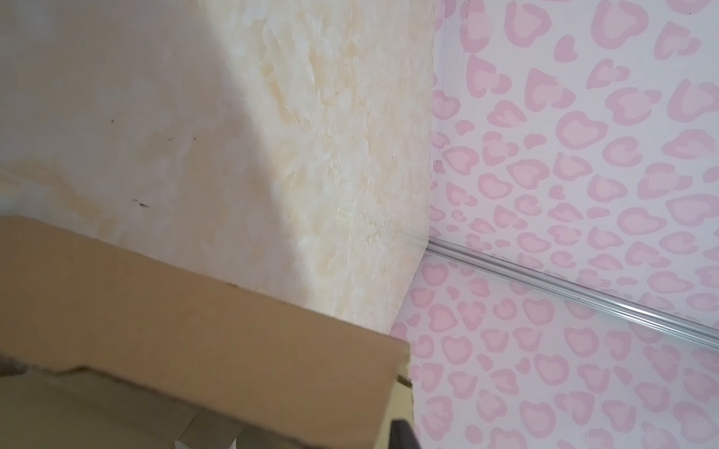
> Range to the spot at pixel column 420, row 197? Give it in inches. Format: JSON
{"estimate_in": 29}
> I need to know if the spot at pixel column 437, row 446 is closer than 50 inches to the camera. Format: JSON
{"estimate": true}
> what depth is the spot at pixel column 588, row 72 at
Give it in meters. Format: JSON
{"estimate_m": 0.53}
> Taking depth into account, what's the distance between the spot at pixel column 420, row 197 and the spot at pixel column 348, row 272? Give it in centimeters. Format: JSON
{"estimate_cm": 31}
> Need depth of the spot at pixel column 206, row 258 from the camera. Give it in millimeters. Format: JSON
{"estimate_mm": 246}
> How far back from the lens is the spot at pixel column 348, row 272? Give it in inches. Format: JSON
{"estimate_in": 19}
